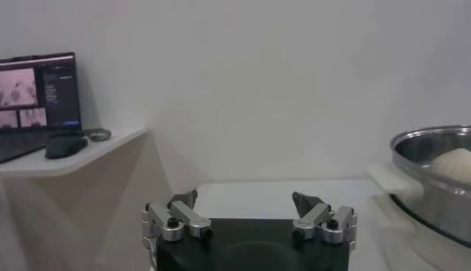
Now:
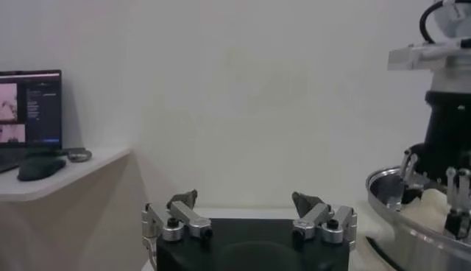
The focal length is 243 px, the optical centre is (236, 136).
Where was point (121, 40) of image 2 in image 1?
[131, 18]
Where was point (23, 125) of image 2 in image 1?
[43, 109]
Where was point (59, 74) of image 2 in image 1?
[72, 56]
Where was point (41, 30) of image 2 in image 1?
[52, 12]
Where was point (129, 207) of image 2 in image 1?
[149, 185]
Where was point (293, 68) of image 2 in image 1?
[308, 36]
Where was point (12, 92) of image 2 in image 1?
[30, 77]
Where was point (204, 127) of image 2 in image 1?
[219, 103]
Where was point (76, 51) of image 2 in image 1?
[88, 32]
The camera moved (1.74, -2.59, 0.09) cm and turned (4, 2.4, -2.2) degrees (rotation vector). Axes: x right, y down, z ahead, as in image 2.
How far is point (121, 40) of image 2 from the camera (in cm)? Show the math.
Match in image 1: (131, 18)
Lens distortion: small
Corrected for the turn = (131, 18) rotated by (-4, -2.4, 2.2) degrees = (127, 32)
Parallax in y = 32 - 40 = -8 px, too small to triangulate
Depth by eye ≈ 74.4 cm
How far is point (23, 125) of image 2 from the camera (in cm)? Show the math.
Match in image 1: (43, 109)
Lens distortion: small
Corrected for the turn = (43, 109) rotated by (-4, -2.4, 2.2) degrees = (28, 118)
Parallax in y = 118 - 125 = -7 px, too small to triangulate
Depth by eye ≈ 78.0 cm
